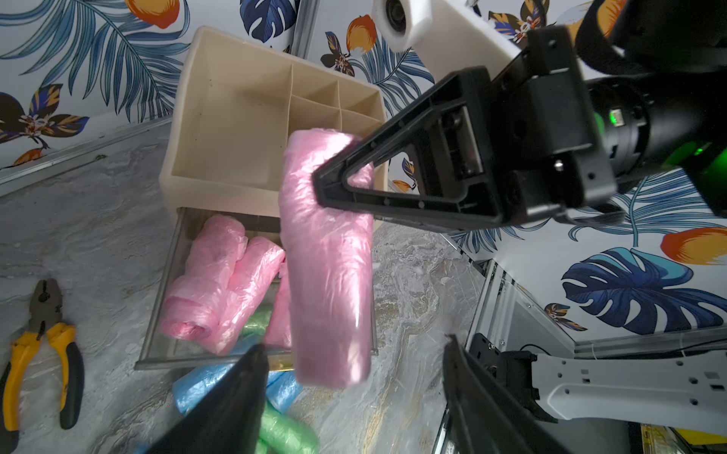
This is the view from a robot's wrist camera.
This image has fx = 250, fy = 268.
**Question:** Which should be considered closer to the gripper's fingertips, the beige organizer at x=253, y=93 or the pink roll at x=256, y=270? Return JSON.
**Answer:** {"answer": "pink roll"}

**Question:** If the robot picked up the green roll at x=286, y=434, which way would it have to carry it in the image to reach the beige organizer at x=253, y=93, down or up? Return JSON.
**Answer:** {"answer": "up"}

**Question:** if the gripper shifts left, is it moving away from the green roll at x=286, y=434? Return JSON.
**Answer:** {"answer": false}

